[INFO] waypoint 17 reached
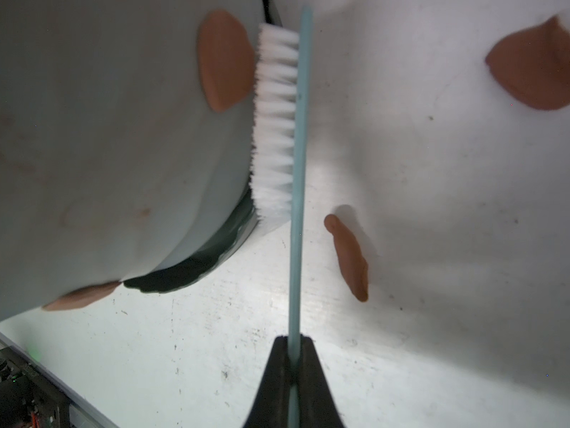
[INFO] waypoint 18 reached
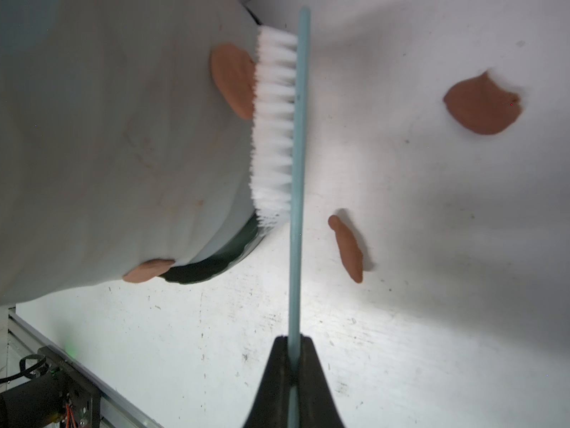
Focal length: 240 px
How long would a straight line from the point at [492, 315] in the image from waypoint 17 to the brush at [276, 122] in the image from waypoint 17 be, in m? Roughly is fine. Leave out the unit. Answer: 0.12
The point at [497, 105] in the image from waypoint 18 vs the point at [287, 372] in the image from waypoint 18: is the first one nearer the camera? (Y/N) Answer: N
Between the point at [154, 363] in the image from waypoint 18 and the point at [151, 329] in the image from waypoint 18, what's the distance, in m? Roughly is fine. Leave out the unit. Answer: 0.03
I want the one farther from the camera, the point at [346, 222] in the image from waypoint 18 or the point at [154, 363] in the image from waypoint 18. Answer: point at [154, 363] in the image from waypoint 18
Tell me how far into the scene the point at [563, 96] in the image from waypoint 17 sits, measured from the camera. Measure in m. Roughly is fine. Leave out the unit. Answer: 0.09
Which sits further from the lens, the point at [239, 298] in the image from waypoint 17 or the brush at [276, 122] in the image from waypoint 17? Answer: point at [239, 298] in the image from waypoint 17
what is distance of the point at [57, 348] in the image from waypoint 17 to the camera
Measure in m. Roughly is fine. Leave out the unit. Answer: 0.29
